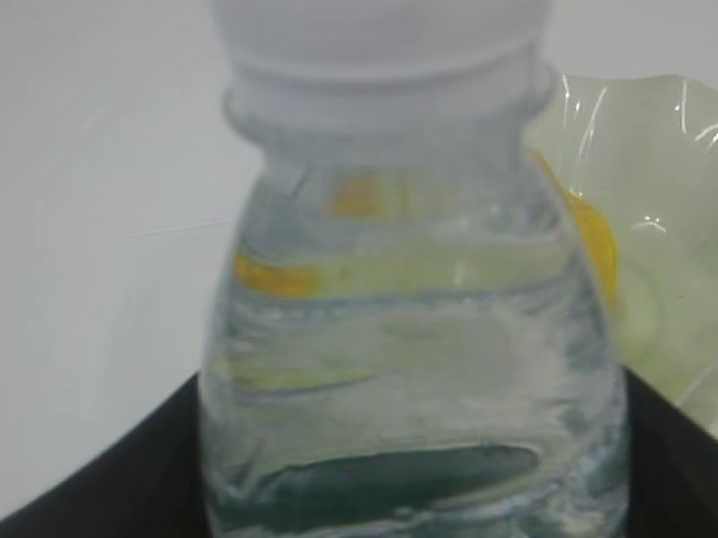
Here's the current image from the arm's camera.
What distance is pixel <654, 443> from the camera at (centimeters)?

9.1 cm.

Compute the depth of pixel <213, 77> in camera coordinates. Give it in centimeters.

About 53.4 cm from the camera.

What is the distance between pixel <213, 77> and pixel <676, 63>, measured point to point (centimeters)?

Somewhere around 32.7 cm.

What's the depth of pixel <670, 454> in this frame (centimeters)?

Pixel <670, 454> sits about 8.7 cm away.

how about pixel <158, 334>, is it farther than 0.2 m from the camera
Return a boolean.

True

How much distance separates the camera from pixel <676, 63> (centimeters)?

Roughly 45.4 cm from the viewpoint.

